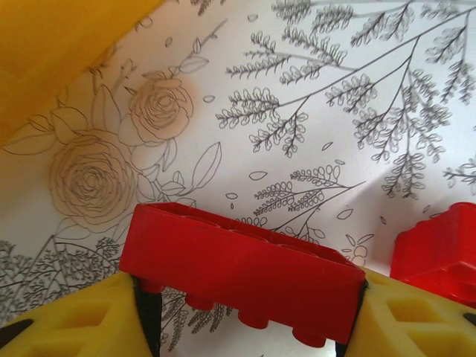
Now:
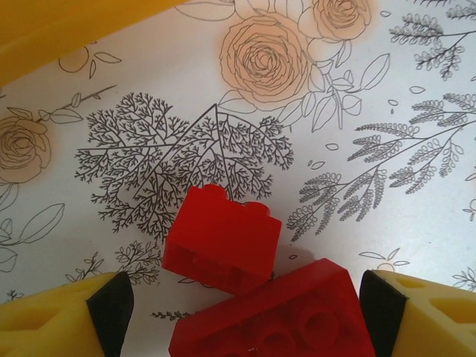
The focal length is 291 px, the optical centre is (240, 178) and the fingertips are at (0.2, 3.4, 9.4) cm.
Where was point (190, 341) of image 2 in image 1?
out of view
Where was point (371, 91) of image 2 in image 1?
[205, 189]
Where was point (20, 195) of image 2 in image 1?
out of view
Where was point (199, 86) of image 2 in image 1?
[35, 221]
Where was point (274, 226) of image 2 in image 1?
out of view
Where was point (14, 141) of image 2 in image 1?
out of view
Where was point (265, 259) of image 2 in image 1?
out of view
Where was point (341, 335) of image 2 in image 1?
out of view
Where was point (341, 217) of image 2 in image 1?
[193, 330]
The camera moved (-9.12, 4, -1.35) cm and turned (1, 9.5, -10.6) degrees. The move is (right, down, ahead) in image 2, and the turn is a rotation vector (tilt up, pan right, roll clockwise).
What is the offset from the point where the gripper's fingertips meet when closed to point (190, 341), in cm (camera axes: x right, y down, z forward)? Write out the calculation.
Match in image 1: out of view, so can't triangulate
Depth by eye ≈ 9.3 cm
Right of the camera = (x - centre x) · depth / focal length = (190 - 240) · 9.3 / 291 = -1.6 cm
Down from the camera = (y - centre y) · depth / focal length = (341 - 178) · 9.3 / 291 = 5.2 cm
Offset = (right, down, depth) - fingertips = (-1.6, 5.2, 9.3) - (0.2, 3.4, 9.4) = (-1.8, 1.8, -0.1) cm
If I closed now, would that point be between the fingertips? maybe
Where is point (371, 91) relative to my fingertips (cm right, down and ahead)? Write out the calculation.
Match in image 1: (205, 189)
Lens distortion: small
Corrected for the turn = (205, 189) rotated by (-1, -9.5, 10.6) degrees = (153, 183)
Disparity in x = 153 - 371 = -218 px
Pixels from centre = 153 - 240 = -87 px
Depth = (focal length · move right - pixels from centre · move ahead) / disparity = (291 · (-9.12) - (-87) · (-1.35)) / (-218) = (-2653.92 - 117.45) / (-218) = -2771.37 / (-218) = 12.7 cm
Right of the camera = (x - centre x) · depth / focal length = (371 - 240) · 12.7 / 291 = 5.7 cm
Down from the camera = (y - centre y) · depth / focal length = (91 - 178) · 12.7 / 291 = -3.8 cm
Offset = (right, down, depth) - fingertips = (5.7, -3.8, 12.7) - (0.2, 3.4, 9.4) = (5.5, -7.2, 3.3) cm
If I closed now, would that point be between the fingertips? no
